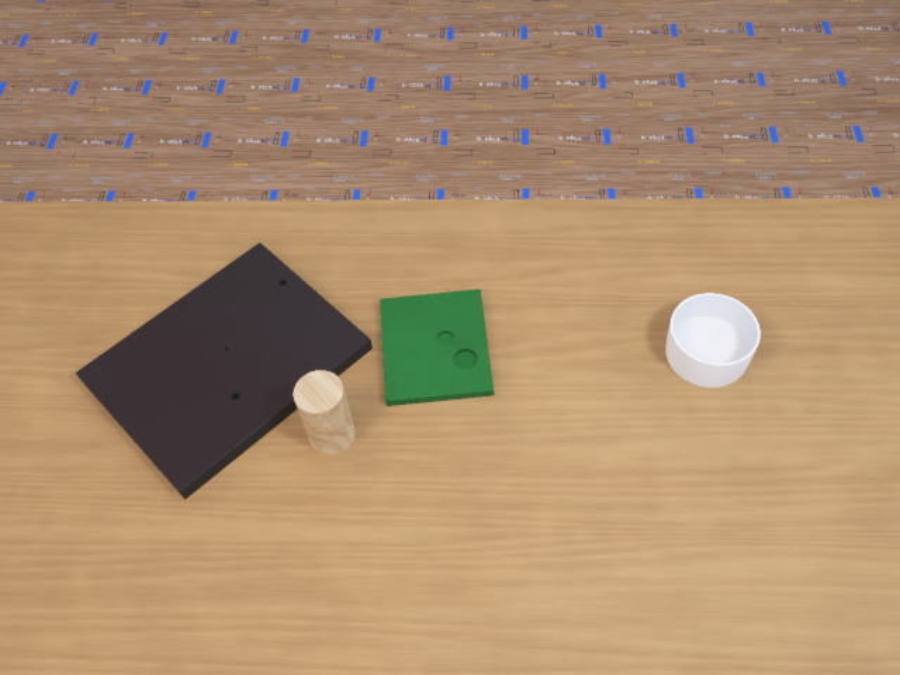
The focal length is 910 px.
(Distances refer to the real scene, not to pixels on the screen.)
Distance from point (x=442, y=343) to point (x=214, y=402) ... 21.6 cm
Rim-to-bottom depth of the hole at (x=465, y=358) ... 0.5 cm
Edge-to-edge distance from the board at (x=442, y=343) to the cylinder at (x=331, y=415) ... 3.4 cm
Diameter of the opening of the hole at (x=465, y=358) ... 2.3 cm
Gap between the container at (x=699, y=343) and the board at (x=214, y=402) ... 27.5 cm
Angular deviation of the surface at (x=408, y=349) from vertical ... 90°
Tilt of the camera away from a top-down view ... 34°
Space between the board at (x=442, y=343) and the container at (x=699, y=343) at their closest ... 16.3 cm
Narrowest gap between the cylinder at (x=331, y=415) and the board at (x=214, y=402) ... 2.2 cm
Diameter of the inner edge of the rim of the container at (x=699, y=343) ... 7.5 cm
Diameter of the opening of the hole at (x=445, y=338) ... 1.7 cm
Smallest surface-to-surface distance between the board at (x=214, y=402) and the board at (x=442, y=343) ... 1.0 cm
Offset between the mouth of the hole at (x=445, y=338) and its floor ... 0.4 cm
